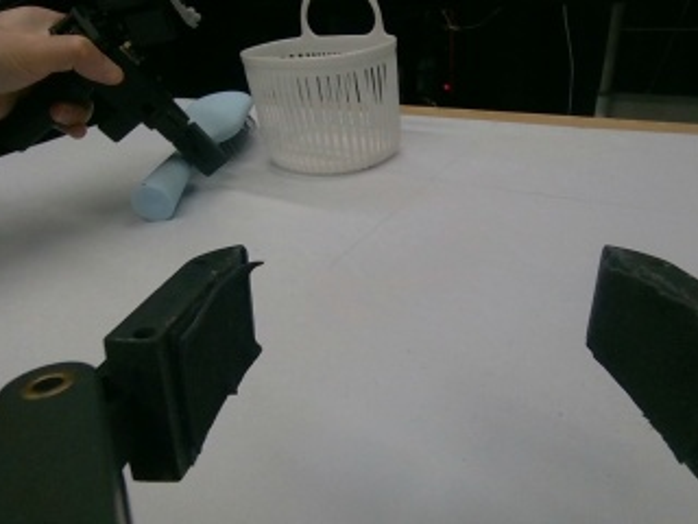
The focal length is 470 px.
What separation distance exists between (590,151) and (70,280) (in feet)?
1.287

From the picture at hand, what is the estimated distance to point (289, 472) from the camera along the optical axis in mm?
171

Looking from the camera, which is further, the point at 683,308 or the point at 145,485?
the point at 145,485

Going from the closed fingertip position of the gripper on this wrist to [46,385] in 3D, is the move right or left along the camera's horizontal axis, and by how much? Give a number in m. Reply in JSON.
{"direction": "left", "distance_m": 0.058}

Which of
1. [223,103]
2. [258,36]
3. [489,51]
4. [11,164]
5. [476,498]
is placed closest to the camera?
[476,498]

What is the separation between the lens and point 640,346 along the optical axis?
3.25 inches

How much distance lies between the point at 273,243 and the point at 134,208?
0.127 meters

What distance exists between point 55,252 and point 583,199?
36.7 cm

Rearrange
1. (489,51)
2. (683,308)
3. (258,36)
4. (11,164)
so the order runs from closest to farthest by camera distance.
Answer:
(683,308) < (11,164) < (258,36) < (489,51)

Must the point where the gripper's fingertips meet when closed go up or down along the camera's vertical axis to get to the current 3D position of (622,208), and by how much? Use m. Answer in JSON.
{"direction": "up", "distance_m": 0.043}

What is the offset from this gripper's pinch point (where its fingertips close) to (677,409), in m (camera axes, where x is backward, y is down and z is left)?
(0.037, 0.016, -0.038)

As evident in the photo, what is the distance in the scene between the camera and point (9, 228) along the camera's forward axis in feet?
1.288

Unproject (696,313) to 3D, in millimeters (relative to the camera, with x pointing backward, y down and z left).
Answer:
(-70, 8, -54)

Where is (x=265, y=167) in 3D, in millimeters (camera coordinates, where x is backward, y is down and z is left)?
(-435, -86, 75)

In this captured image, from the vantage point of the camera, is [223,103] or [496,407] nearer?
[496,407]

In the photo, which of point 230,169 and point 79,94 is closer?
point 79,94

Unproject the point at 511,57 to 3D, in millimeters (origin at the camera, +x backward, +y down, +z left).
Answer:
(-1663, -735, -586)

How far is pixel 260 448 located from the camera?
18.1cm

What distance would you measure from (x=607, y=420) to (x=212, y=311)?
15.6 cm

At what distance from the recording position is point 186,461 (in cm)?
7.3

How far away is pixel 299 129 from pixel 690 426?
1.146ft

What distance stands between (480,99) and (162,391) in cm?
197.1

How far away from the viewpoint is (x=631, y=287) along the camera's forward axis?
8.4 centimetres

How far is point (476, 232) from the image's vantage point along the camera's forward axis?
0.956 ft

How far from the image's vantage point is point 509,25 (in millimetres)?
1613

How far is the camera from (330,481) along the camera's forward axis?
0.543 feet

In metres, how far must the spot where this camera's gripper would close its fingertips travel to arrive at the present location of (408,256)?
0.168
